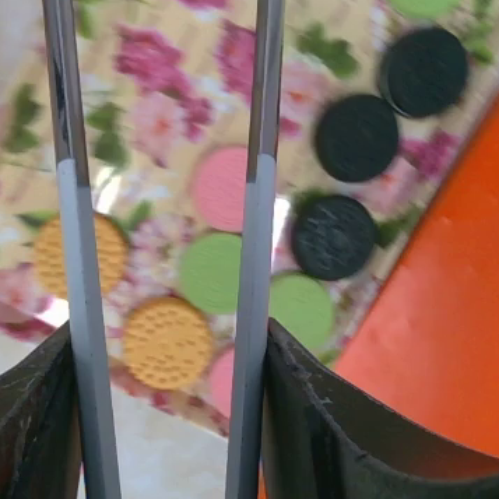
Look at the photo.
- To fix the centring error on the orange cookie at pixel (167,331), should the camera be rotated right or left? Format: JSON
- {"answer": "left"}
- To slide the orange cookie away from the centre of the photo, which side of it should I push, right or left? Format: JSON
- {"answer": "right"}
